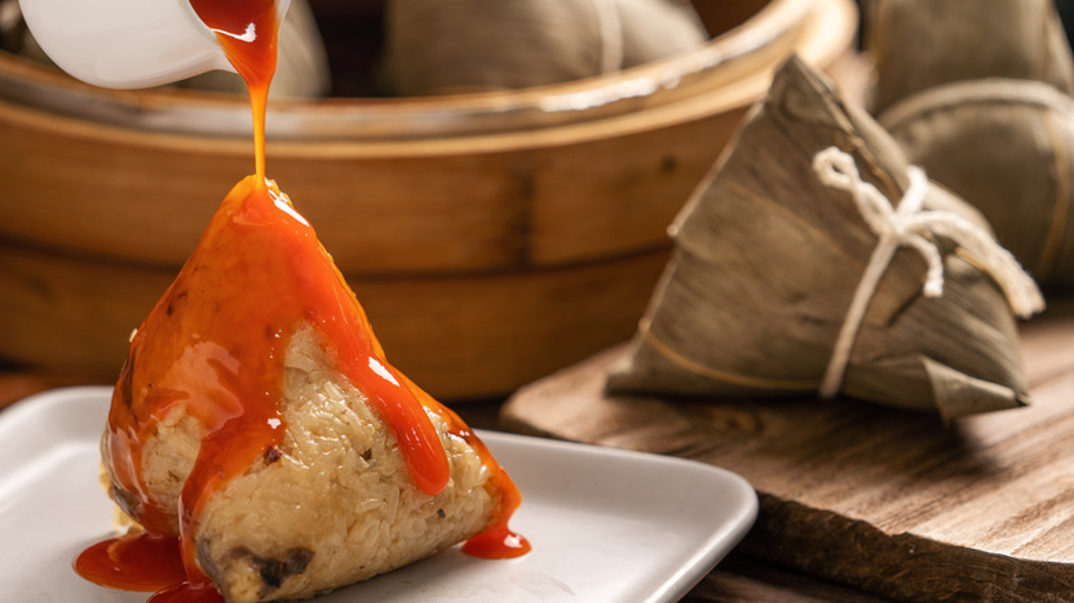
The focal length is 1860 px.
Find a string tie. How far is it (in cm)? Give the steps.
Location: (914, 238)
Endpoints: (813, 167), (1041, 304)
Apparent size = sqrt((1041 - 813)^2 + (304 - 167)^2) = 266 px
Physical size ≈ 5.9 cm
Distance from the camera = focal length * physical size / apparent size = 1860 * 5.9 / 266 = 41.3 cm
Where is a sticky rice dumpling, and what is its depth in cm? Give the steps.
Location: (818, 269)
Endpoints: (674, 236), (1033, 310)
Apparent size = sqrt((1033 - 674)^2 + (310 - 236)^2) = 367 px
Physical size ≈ 8.3 cm
Distance from the camera = focal length * physical size / apparent size = 1860 * 8.3 / 367 = 42.1 cm
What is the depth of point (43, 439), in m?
0.403
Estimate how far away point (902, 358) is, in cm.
41.2
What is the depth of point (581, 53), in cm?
51.0
